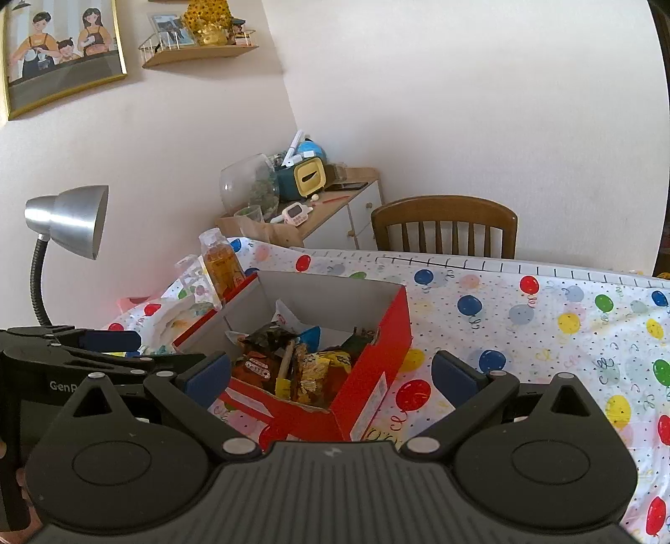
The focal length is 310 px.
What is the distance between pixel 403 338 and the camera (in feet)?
1.369

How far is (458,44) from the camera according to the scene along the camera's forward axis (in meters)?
0.804

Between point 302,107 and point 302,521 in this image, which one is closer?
point 302,521

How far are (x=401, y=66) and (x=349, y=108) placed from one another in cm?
28.8

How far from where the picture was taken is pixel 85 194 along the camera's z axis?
1.272 ft

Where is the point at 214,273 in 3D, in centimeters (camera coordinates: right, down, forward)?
(-22.5, -1.3, 57.4)

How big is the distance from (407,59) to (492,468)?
4.103 ft

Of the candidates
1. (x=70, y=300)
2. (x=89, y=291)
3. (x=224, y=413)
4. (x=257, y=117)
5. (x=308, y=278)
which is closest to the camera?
(x=224, y=413)

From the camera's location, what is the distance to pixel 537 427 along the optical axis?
0.054 m

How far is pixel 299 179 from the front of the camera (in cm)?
108.2

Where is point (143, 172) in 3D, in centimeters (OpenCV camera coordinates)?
(-54.2, -30.9, 74.5)

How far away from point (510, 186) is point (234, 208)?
99.2 centimetres

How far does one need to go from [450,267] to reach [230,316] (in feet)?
1.393

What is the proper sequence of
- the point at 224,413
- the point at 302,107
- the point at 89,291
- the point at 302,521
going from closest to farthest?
1. the point at 302,521
2. the point at 224,413
3. the point at 89,291
4. the point at 302,107

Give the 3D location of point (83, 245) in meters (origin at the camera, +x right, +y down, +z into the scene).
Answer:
(-0.405, -0.055, 0.392)

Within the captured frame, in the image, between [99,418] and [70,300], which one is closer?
[99,418]

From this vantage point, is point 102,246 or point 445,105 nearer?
point 102,246

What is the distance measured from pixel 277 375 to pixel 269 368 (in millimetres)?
16

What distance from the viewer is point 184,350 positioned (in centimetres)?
42.3

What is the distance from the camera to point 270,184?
1056 mm

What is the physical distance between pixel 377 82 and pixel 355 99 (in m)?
0.122

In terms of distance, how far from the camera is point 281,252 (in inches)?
30.06

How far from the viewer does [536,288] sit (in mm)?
474
